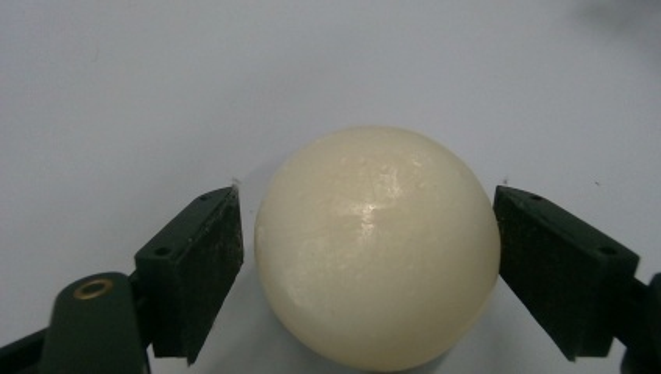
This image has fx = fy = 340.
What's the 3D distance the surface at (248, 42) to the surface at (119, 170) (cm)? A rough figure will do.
Around 8 cm
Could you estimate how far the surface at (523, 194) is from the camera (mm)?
Around 88 mm
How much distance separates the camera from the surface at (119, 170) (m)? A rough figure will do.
Around 0.13 m
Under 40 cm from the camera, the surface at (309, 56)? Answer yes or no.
Yes
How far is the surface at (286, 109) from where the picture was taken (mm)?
Around 146 mm
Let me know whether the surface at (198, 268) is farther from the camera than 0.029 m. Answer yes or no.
Yes
